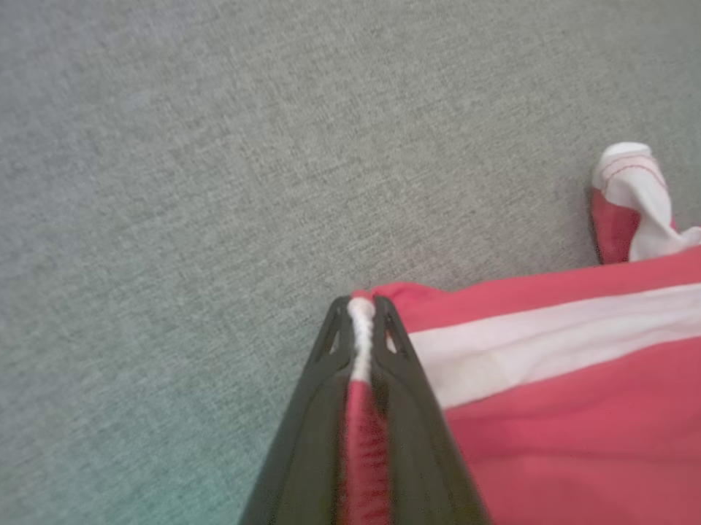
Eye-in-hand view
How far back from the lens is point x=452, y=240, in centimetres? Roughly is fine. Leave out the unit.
14
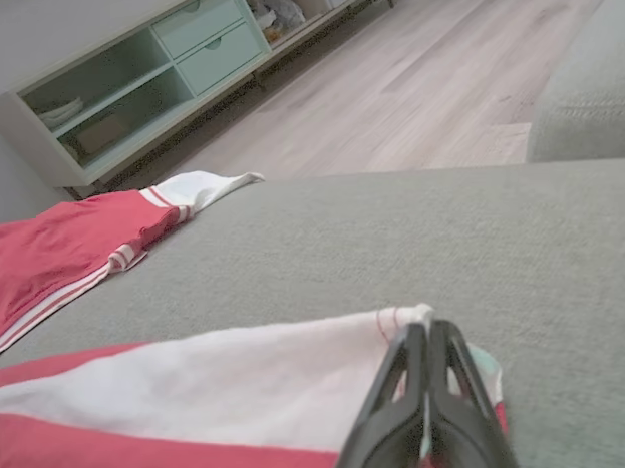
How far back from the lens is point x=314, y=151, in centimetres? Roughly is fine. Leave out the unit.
166
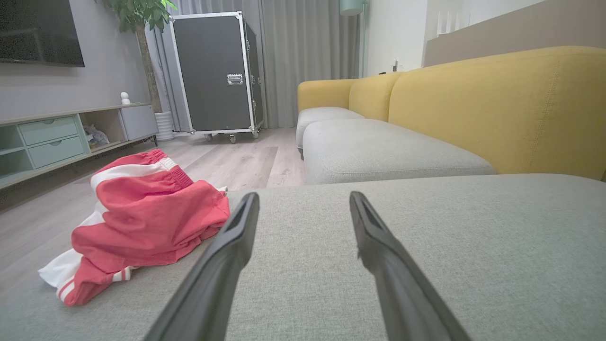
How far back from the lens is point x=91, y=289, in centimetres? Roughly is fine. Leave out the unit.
23
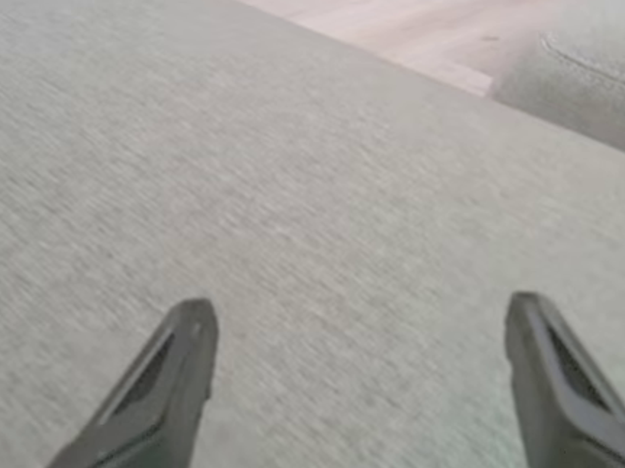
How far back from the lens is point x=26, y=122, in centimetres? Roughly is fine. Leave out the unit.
22
